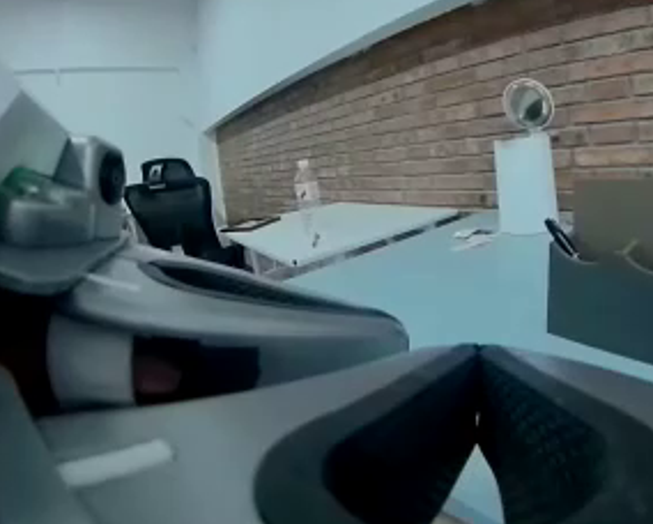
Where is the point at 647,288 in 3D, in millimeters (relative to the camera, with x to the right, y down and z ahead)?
(252, 37, 206)

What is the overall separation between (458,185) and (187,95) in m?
3.521

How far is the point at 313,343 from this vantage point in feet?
0.348

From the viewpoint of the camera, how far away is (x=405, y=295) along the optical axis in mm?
519

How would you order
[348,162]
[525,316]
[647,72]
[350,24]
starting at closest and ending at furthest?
[525,316]
[647,72]
[350,24]
[348,162]

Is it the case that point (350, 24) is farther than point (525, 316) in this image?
Yes

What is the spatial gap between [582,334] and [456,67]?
95.7 cm

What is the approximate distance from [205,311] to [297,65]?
174.8cm

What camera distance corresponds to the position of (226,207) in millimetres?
3846

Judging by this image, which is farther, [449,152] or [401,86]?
[401,86]

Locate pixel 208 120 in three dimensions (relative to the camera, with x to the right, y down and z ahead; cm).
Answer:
(-118.9, -126.6, 331.5)

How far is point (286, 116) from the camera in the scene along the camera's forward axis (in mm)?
2081

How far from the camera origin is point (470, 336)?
0.367 metres

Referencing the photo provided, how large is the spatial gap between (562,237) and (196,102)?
4.075 meters

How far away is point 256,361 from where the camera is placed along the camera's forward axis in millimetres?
97

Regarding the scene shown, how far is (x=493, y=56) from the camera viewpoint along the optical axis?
79.7 centimetres

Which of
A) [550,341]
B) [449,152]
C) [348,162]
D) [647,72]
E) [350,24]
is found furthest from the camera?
[348,162]

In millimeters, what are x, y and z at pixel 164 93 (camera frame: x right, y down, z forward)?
(-1797, -1622, 3529)

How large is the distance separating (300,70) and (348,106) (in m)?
0.325

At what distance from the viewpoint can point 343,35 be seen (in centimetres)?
119.9

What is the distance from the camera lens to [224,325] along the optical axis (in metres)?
0.096

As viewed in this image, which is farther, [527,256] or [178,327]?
[527,256]

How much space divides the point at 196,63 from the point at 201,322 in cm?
424.9
